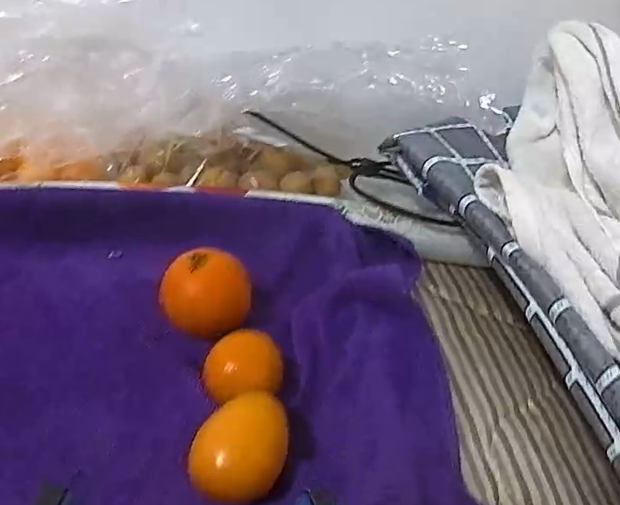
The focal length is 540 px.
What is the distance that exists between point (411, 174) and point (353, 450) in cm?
23.8

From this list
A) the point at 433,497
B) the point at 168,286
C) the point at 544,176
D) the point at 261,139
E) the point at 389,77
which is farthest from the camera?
the point at 261,139

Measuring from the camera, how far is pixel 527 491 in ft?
0.67

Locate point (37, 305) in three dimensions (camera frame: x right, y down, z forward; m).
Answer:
(-0.135, 0.023, 0.244)

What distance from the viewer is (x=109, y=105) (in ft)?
1.16

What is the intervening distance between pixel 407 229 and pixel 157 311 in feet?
0.53

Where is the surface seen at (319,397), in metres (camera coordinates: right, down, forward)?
(0.005, 0.058, 0.213)

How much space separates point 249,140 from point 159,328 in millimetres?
176

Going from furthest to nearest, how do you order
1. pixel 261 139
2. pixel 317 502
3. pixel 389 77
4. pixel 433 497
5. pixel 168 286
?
pixel 261 139, pixel 389 77, pixel 168 286, pixel 433 497, pixel 317 502

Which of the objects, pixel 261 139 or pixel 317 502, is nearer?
pixel 317 502

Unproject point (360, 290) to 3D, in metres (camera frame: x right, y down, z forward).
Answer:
(0.021, 0.015, 0.223)

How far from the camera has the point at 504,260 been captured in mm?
287

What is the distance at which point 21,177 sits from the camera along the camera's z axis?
12.62 inches

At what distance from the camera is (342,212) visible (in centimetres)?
29.8

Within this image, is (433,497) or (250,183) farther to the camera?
(250,183)

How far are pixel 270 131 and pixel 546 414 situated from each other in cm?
25.3

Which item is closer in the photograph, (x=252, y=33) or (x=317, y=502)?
(x=317, y=502)

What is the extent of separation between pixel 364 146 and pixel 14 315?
26.6cm

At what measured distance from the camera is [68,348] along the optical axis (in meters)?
0.22

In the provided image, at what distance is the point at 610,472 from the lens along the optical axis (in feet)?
0.72

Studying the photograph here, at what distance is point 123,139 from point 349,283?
20.7cm

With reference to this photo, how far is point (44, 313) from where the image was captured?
23.9 cm

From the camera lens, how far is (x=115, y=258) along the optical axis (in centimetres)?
28.5
